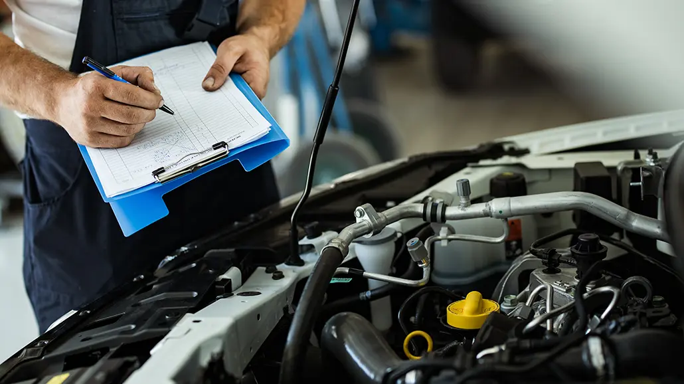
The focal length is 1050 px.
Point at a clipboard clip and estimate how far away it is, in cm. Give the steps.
Position in the image: (192, 165)
Edges: (155, 178), (227, 147)
Apparent size = sqrt((227 - 155)^2 + (178 - 147)^2) = 78 px
Real size ≈ 9.3 cm
Depth = focal length * real size / apparent size = 1050 * 9.3 / 78 = 125.2 cm
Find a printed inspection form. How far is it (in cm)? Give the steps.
Position in the image: (181, 126)
Edges: (101, 185), (230, 80)
Apparent size = sqrt((230 - 101)^2 + (185 - 80)^2) = 166 px
Real size ≈ 20.7 cm
Depth = focal length * real size / apparent size = 1050 * 20.7 / 166 = 130.9 cm
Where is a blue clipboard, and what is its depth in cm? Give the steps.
Position in the image: (153, 194)
Edges: (115, 212), (277, 126)
Apparent size = sqrt((277 - 115)^2 + (212 - 126)^2) = 183 px
Real size ≈ 21.9 cm
Depth = focal length * real size / apparent size = 1050 * 21.9 / 183 = 125.7 cm
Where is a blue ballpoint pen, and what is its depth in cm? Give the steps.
Position in the image: (113, 76)
Edges: (84, 58), (173, 113)
Apparent size = sqrt((173 - 84)^2 + (113 - 58)^2) = 105 px
Real size ≈ 12.7 cm
Depth = focal length * real size / apparent size = 1050 * 12.7 / 105 = 127.0 cm
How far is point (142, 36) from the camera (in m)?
1.496
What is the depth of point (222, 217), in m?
1.568
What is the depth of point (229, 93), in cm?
137.8
